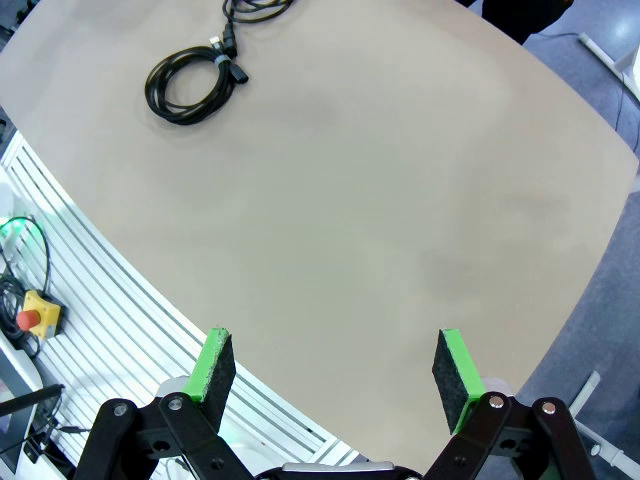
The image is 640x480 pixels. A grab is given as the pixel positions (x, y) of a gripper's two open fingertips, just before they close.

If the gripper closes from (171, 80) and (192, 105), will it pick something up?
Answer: No

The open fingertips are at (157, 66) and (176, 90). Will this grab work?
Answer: Yes

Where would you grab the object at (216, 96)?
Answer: [[169, 53], [190, 75]]

